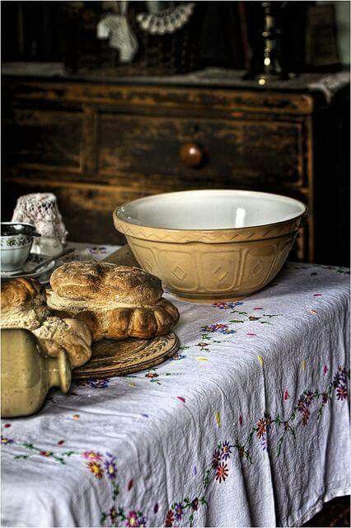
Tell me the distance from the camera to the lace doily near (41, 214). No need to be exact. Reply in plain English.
The lace doily near (41, 214) appears at a camera distance of 235 centimeters.
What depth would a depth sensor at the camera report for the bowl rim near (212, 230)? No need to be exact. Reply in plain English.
Along the camera's viewing axis, the bowl rim near (212, 230) is 208 centimeters out.
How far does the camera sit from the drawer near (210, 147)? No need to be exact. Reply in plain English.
The drawer near (210, 147) sits 335 centimeters from the camera.
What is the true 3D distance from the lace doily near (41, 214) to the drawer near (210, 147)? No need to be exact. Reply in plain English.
In the real scene, the lace doily near (41, 214) and the drawer near (210, 147) are separated by 108 centimeters, point to point.
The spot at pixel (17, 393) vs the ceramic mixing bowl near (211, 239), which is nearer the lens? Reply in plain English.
Weighing the spot at pixel (17, 393) against the ceramic mixing bowl near (211, 239) for camera distance, the nearer is the spot at pixel (17, 393).
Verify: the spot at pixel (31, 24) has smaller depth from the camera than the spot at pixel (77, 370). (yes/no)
No
